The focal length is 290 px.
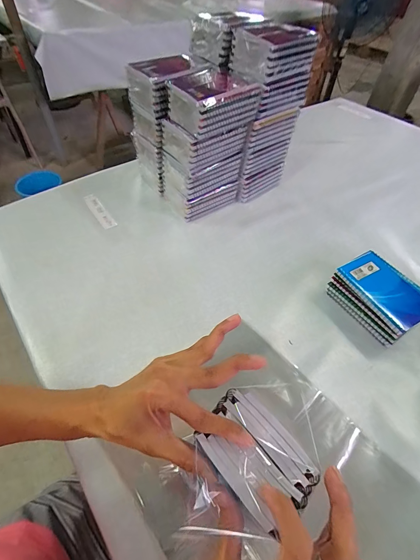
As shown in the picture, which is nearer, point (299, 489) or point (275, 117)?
point (299, 489)

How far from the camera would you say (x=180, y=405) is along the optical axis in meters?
0.239

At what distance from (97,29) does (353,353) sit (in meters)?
2.487

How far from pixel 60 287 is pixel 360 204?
67.8 cm

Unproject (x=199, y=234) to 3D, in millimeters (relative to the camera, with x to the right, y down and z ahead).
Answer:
(-22, -91, 589)

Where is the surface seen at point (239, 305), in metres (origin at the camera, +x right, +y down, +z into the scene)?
(0.049, 0.043, 0.489)

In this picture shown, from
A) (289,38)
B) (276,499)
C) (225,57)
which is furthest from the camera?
(225,57)

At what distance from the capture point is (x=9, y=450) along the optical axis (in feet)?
3.249

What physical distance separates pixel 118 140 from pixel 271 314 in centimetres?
249.0

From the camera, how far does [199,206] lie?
609mm

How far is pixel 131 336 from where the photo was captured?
17.66 inches

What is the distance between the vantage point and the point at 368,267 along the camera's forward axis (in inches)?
18.90

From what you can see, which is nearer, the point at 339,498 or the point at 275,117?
the point at 339,498

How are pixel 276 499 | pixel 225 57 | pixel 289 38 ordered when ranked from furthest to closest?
pixel 225 57, pixel 289 38, pixel 276 499

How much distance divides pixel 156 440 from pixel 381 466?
0.938 feet

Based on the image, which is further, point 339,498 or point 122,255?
point 122,255

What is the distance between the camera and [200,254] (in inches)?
21.76

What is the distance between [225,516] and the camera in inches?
8.65

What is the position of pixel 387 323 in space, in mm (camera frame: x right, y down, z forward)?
(265, 65, 436)

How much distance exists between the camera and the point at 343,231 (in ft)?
2.070

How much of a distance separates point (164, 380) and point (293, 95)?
1.907 ft

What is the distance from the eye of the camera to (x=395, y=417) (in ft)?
1.267

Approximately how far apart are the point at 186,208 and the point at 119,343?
0.296 m
